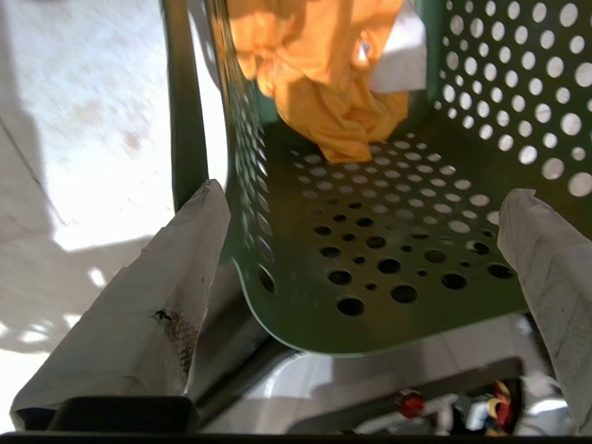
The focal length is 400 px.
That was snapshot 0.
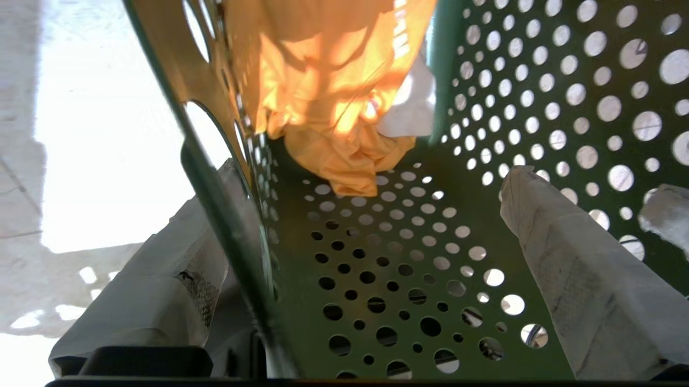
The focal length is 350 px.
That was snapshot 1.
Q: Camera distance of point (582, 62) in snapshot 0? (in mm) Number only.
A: 214
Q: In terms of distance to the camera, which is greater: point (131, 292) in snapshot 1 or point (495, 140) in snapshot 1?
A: point (495, 140) in snapshot 1
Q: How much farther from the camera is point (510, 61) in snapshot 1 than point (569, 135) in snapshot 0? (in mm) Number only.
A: 37
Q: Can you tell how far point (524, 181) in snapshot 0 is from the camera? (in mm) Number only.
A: 264
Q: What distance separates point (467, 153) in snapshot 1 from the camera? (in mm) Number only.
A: 326
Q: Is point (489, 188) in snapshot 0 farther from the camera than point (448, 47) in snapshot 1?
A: no
